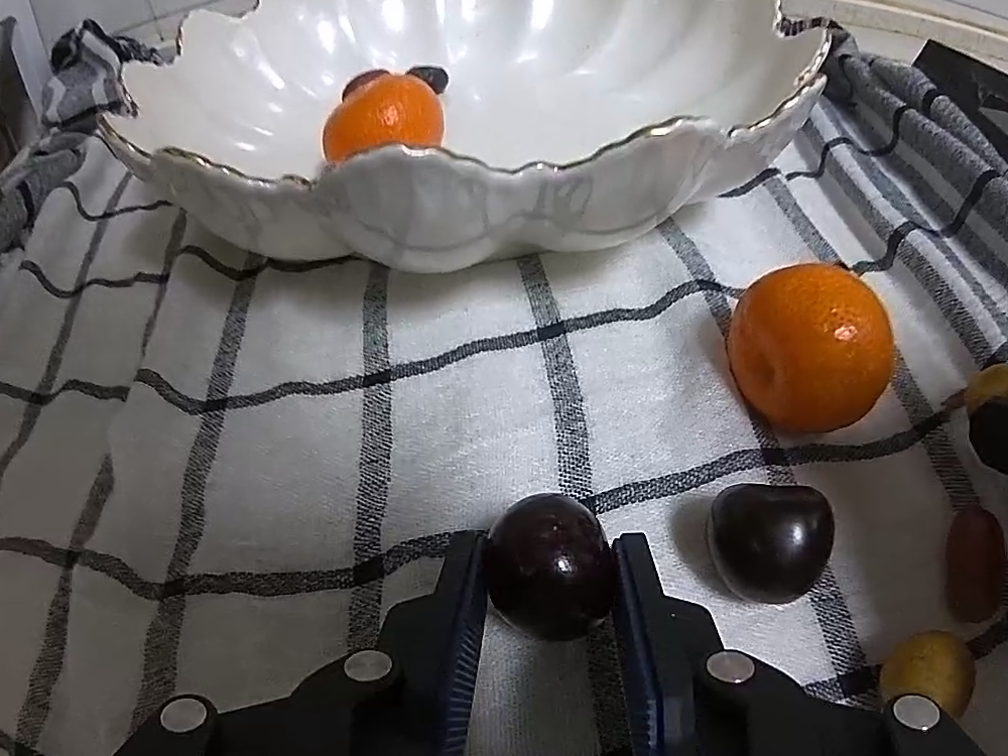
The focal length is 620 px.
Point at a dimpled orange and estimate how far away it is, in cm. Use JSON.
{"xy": [811, 347], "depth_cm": 13.7}
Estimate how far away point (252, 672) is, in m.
0.12
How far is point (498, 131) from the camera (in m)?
0.26
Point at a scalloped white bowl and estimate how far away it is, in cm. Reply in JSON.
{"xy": [686, 152], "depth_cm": 13.9}
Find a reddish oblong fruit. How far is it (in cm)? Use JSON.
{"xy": [975, 564], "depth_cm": 12.3}
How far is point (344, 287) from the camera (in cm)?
19.7
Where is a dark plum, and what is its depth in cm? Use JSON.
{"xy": [552, 564], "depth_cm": 10.8}
